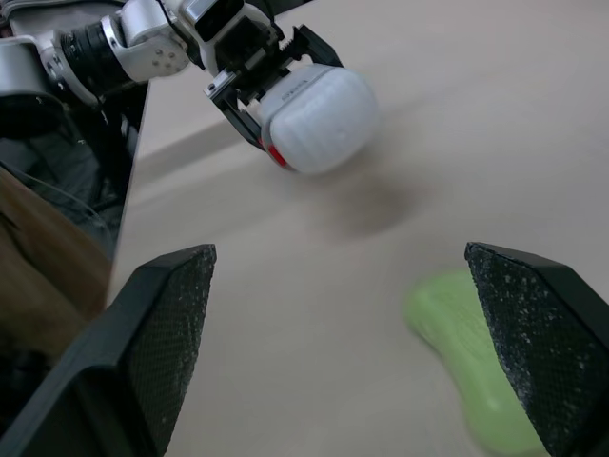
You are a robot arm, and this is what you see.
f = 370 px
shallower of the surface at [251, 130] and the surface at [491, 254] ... surface at [491, 254]
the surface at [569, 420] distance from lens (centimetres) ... 6.5
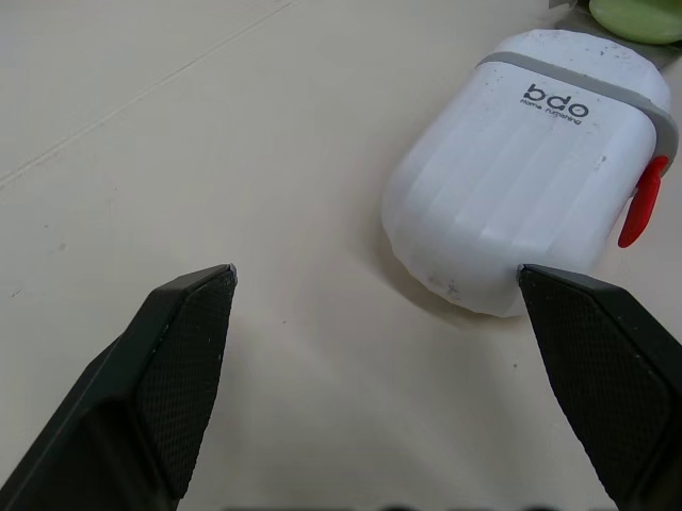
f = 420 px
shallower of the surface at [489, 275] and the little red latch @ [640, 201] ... surface at [489, 275]
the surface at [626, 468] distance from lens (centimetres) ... 6.4
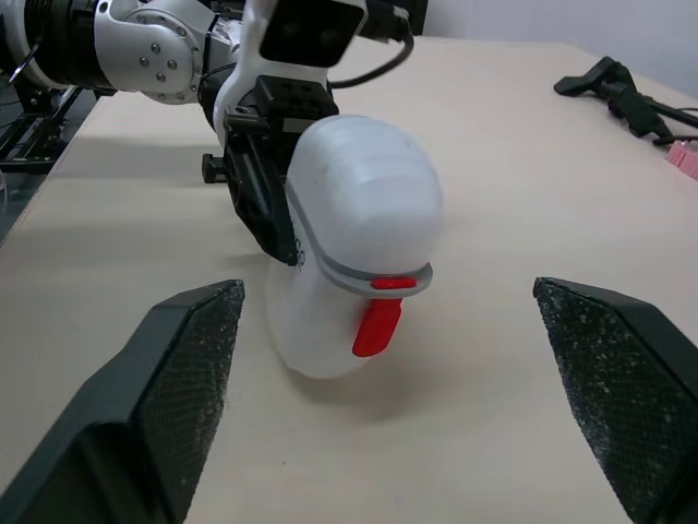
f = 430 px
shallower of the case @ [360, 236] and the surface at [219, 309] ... surface at [219, 309]
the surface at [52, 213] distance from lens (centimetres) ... 27.2
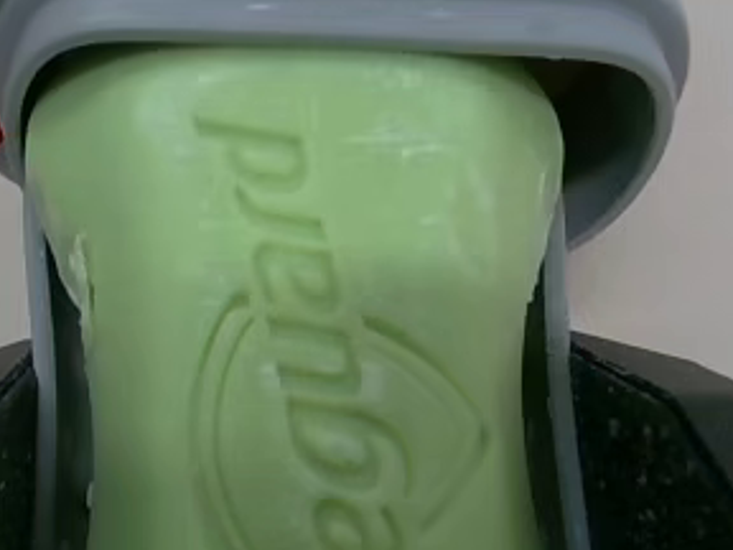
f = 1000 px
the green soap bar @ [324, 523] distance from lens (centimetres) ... 6.8
